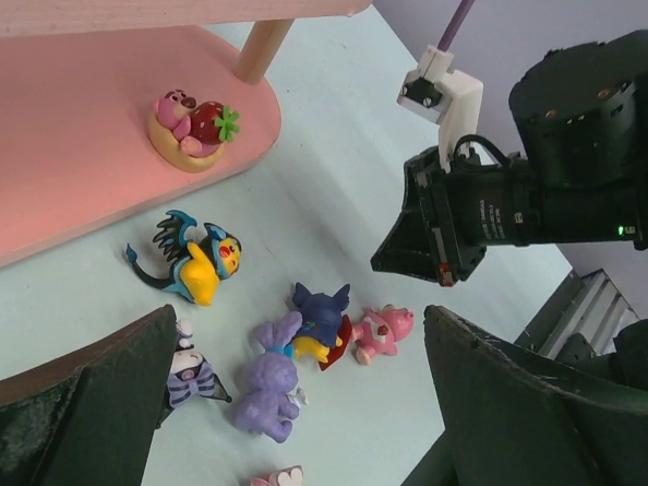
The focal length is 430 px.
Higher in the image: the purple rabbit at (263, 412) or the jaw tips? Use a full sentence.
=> The jaw tips are higher in the image.
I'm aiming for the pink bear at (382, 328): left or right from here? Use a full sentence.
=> Horizontally, the pink bear at (382, 328) is offset from the gripper to the right.
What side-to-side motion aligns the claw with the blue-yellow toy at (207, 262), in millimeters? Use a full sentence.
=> The horizontal offset in the image from the tool tip to the blue-yellow toy at (207, 262) is 65 mm left.
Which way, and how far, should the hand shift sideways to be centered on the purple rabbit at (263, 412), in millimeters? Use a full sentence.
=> The left-right offset of the purple rabbit at (263, 412) with respect to the end effector is 23 mm left.
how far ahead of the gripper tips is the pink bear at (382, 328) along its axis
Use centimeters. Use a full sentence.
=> Projected onto the approach axis, the distance from the fingertips to the pink bear at (382, 328) comes to 10.8 cm.
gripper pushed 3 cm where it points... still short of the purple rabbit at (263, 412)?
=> no
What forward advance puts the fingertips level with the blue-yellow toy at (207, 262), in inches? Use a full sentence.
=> The blue-yellow toy at (207, 262) lies ahead of the gripper tips, along the gripper axis, by 4.5 in.
